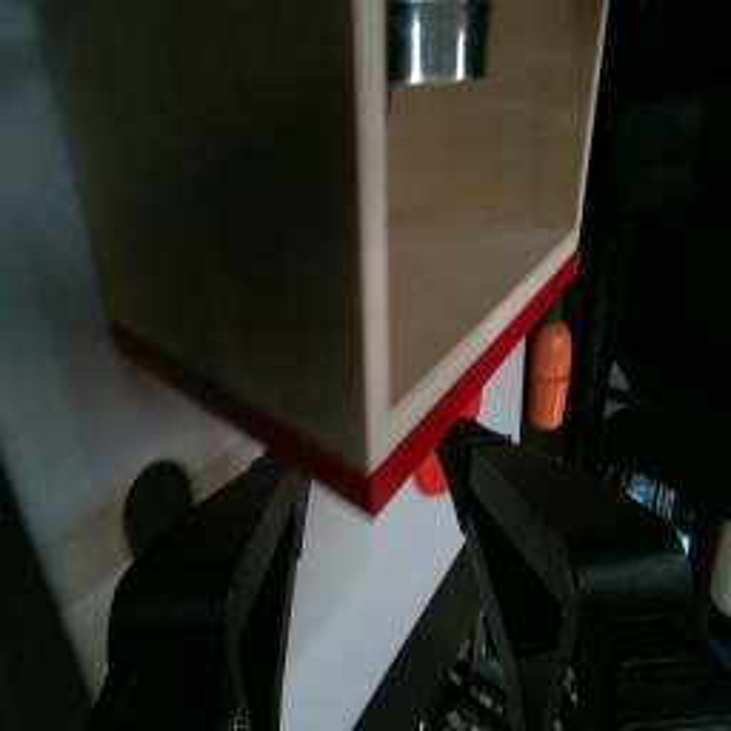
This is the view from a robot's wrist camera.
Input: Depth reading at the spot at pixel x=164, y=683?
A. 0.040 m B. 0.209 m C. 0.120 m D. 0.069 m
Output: D.
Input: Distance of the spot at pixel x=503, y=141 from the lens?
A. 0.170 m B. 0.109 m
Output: B.
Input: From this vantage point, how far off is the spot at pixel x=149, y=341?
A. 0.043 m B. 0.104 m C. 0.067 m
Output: B.
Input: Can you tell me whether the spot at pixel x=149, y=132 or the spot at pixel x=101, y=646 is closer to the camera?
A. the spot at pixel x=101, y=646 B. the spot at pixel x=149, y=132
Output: B.
